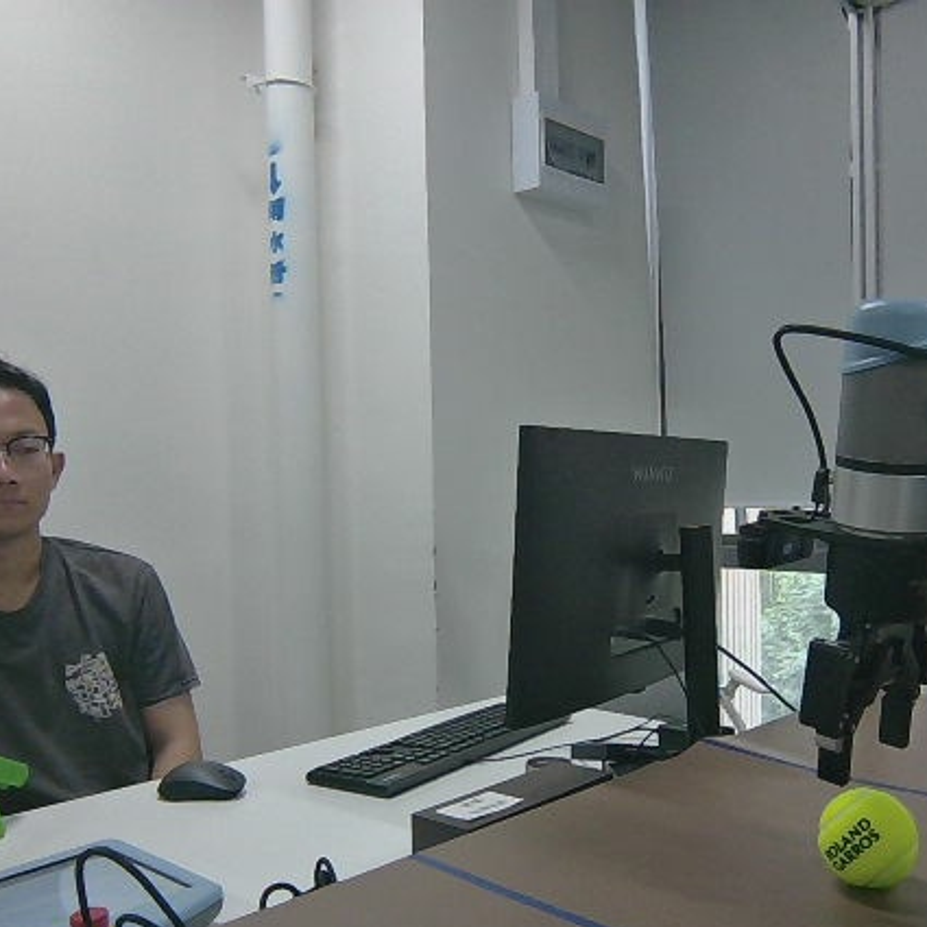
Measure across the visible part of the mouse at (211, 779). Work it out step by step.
True size ≈ 10.1 cm
Edges: (159, 781), (244, 778)
Apparent size = √((244 - 159)² + (781 - 778)²) = 85 px
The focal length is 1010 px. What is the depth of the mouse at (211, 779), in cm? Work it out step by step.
Depth = focal length · true size / apparent size = 1010 · 10.1 / 85 = 120.0 cm
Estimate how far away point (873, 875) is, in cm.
69.3
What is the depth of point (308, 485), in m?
2.55
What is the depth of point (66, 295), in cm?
236.4
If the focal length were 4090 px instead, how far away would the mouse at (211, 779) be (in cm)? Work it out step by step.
Depth = focal length · true size / apparent size = 4090 · 10.1 / 85 = 486.0 cm
